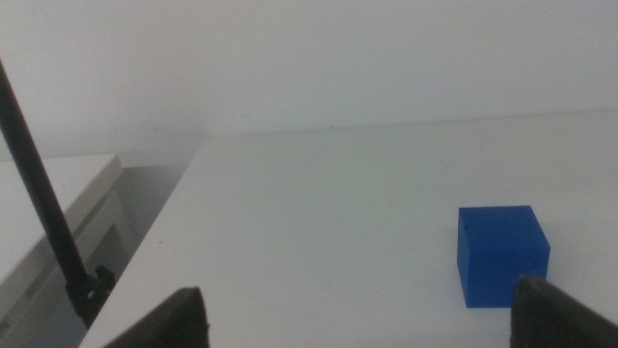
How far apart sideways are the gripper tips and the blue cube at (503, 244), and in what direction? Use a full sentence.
Seen from the wrist camera, the blue cube at (503, 244) is offset from the fingertips by 0.09 m to the right.
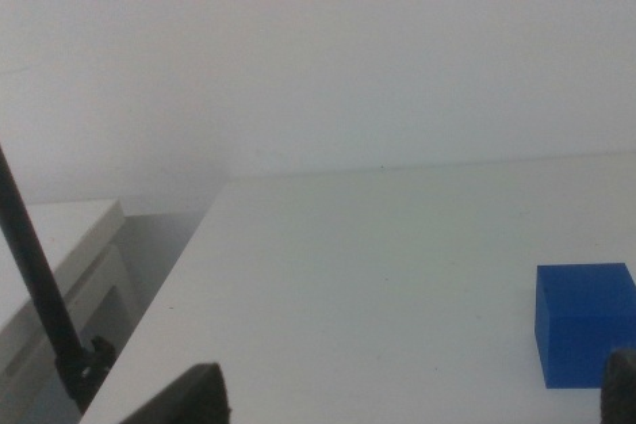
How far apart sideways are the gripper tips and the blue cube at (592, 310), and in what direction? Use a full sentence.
Seen from the wrist camera, the blue cube at (592, 310) is offset from the fingertips by 0.09 m to the right.
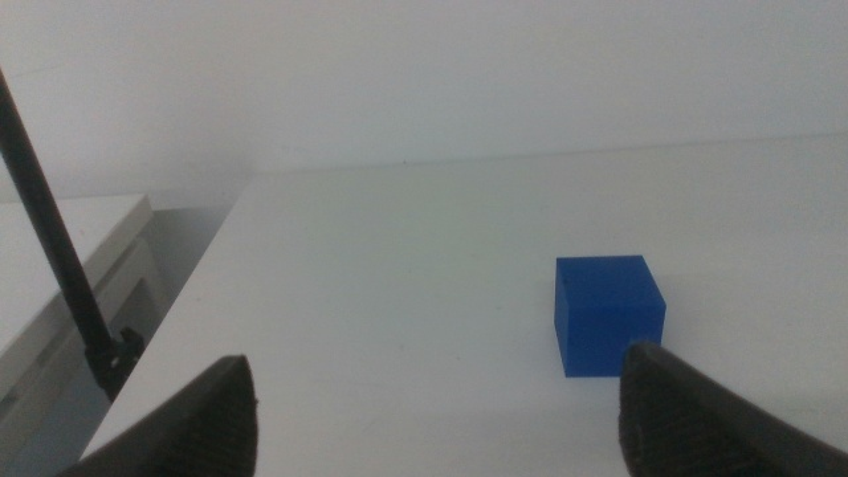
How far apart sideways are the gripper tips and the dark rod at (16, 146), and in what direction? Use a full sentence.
Seen from the wrist camera, the dark rod at (16, 146) is offset from the fingertips by 0.26 m to the left.
